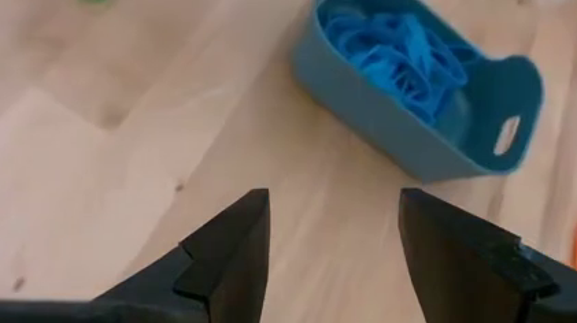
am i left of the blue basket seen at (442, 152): yes
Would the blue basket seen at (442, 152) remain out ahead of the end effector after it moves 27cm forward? no
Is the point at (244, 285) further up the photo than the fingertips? no
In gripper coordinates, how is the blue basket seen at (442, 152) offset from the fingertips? 7.2cm to the right, 3.8cm down and 13.6cm forward
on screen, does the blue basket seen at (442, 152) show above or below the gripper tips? above
